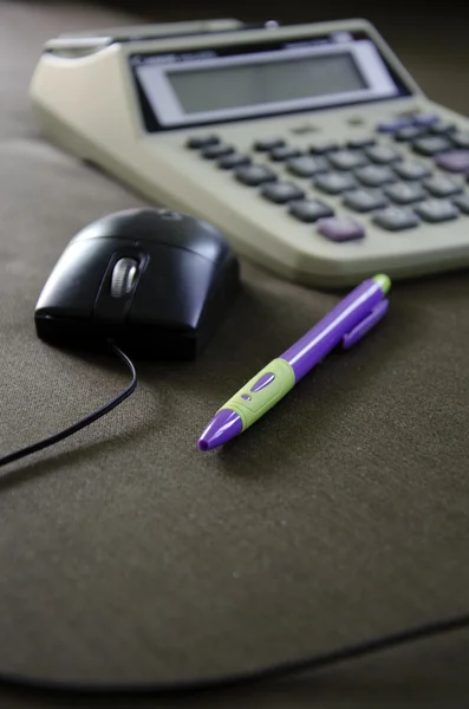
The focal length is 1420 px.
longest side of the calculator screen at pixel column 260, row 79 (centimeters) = 12.5
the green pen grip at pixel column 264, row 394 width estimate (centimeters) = 1.2
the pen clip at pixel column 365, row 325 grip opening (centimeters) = 0.4
